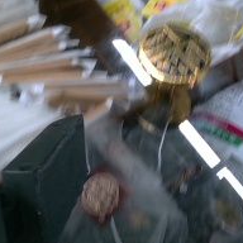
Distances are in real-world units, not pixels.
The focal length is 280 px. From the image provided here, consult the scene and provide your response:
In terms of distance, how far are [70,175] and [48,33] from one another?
0.126 metres

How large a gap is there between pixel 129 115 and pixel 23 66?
0.070m

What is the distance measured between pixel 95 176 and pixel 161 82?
4.9 cm

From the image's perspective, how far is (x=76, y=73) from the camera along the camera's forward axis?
157 millimetres

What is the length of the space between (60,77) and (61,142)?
0.081 meters

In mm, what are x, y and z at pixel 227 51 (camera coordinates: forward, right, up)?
(158, 64, 43)

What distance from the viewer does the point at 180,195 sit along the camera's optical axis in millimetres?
121

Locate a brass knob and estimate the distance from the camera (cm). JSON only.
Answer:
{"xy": [175, 53], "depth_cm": 11.9}

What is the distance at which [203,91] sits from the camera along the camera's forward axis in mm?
172

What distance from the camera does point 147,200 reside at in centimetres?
11.8

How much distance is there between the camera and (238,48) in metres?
0.158

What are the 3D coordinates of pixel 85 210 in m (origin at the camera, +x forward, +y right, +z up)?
(0.118, -0.014, -0.037)

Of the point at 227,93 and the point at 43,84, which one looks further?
the point at 227,93

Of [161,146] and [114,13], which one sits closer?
[161,146]

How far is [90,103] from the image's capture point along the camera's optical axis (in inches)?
5.65

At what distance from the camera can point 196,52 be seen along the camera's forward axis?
11.8 centimetres

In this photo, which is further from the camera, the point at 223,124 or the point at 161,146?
the point at 223,124

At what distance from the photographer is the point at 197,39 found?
0.120 meters
